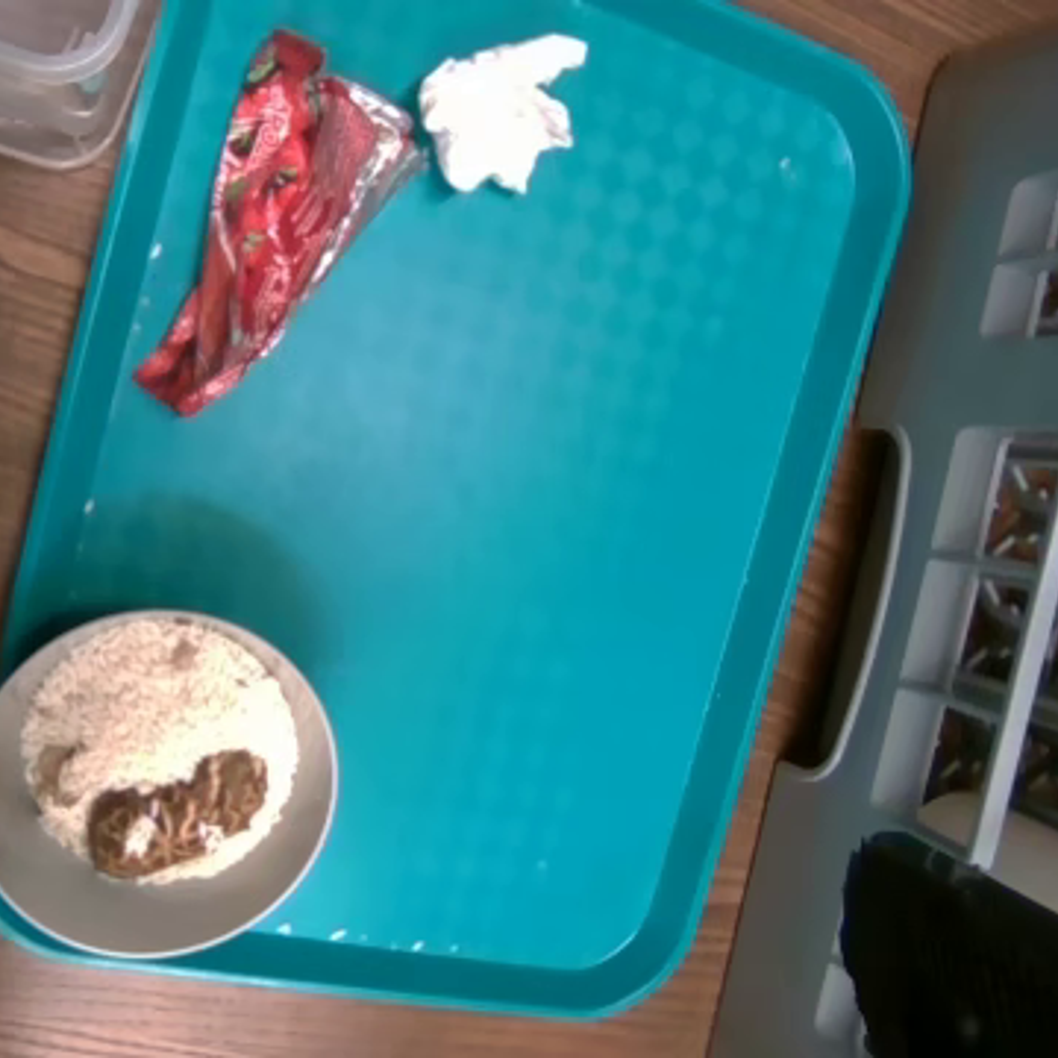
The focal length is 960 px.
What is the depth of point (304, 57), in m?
0.327
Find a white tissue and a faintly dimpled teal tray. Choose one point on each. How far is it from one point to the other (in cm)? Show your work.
White tissue: pixel (492, 116), depth ≈ 33.7 cm
Faintly dimpled teal tray: pixel (486, 501), depth ≈ 38.1 cm
Gap across the image ≈ 13.5 cm
Depth gap = 38.1 - 33.7 = 4.4 cm
Total distance = √(gap across the image² + depth gap²) = √(13.5² + 4.4²) = 14.2 cm
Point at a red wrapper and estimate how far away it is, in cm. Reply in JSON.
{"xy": [321, 157], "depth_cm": 32.9}
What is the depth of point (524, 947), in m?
0.409
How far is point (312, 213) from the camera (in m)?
0.331
